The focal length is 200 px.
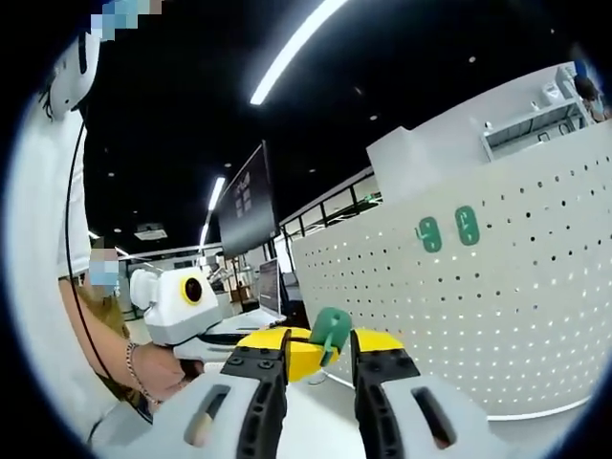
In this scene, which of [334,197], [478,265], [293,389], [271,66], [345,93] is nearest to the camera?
[478,265]

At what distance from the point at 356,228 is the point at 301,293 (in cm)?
25.0

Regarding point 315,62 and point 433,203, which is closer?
point 433,203

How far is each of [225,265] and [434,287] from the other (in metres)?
5.051

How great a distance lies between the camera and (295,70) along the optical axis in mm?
1564

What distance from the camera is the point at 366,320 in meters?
0.325

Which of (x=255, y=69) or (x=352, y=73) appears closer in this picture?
(x=255, y=69)

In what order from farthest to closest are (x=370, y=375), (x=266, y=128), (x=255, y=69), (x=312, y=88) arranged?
(x=266, y=128) > (x=312, y=88) > (x=255, y=69) > (x=370, y=375)

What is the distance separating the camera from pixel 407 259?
0.254 metres

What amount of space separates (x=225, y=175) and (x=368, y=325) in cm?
334.5

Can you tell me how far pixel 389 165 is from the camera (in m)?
2.672

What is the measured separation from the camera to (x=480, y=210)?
168 millimetres

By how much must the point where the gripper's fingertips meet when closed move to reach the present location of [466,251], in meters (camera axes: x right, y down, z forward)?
(0.161, -0.036, 0.060)

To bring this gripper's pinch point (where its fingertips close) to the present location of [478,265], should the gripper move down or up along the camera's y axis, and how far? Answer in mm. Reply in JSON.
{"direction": "up", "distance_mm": 21}

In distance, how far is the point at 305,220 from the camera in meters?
5.343

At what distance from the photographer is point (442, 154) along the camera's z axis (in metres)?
2.134

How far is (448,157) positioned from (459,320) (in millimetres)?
2661

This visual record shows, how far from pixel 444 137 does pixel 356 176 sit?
2.005 metres

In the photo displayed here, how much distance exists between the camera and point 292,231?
226.80 inches

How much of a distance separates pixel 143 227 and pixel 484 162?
22.151 ft

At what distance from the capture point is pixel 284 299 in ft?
2.917

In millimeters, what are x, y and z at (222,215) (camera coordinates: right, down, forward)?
(-526, -108, 1038)

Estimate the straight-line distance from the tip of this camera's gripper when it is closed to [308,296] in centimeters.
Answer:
35.6

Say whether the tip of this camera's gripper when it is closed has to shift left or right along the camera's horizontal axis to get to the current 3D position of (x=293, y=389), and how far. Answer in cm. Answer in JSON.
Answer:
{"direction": "left", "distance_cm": 7.2}

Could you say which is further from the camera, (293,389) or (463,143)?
(463,143)

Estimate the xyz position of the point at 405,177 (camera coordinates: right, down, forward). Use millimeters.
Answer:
(1215, -785, 2497)

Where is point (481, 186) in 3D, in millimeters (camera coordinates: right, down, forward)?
(181, -53, 163)
